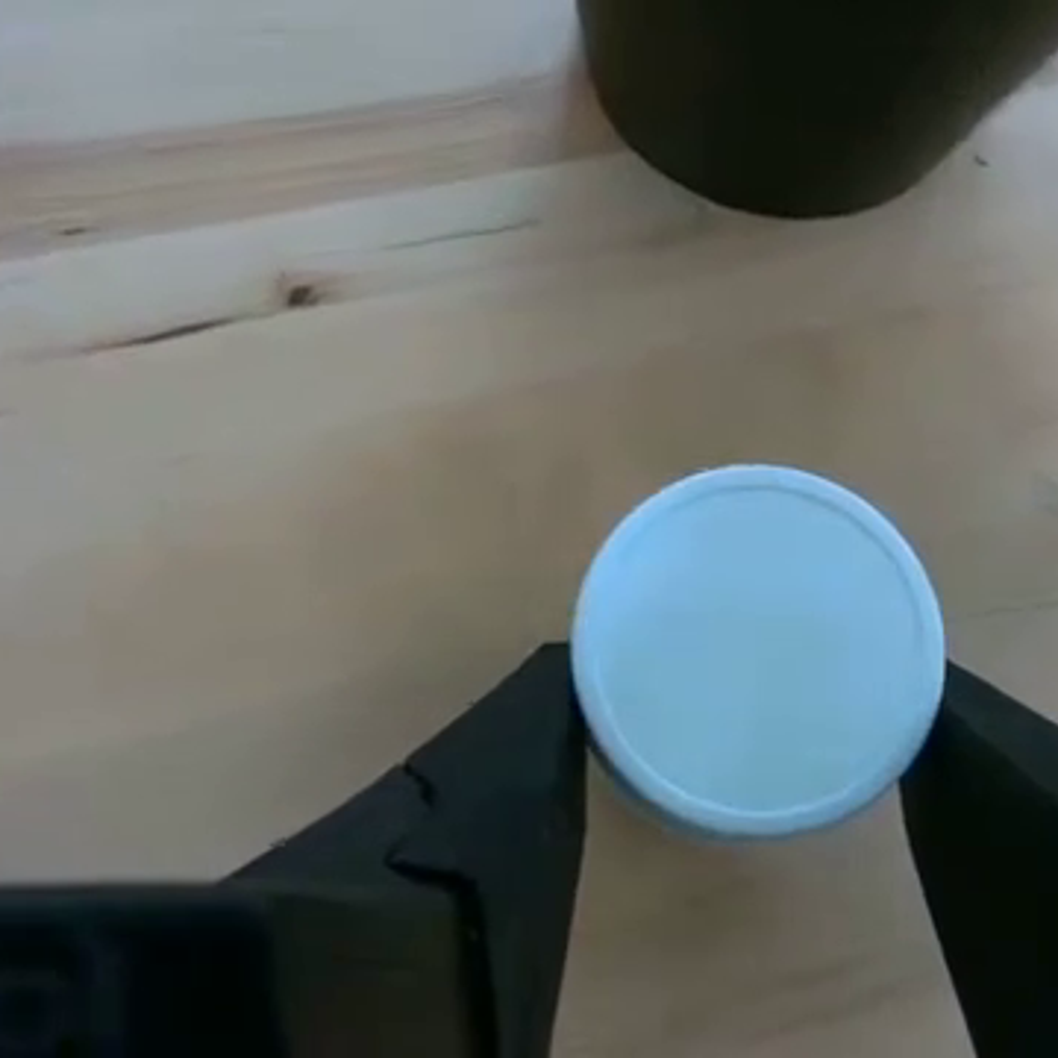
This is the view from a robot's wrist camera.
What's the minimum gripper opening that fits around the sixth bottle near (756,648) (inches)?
About 1.5 in.
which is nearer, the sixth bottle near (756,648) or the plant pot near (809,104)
The sixth bottle.
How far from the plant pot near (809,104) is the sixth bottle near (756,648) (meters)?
About 0.098 m.
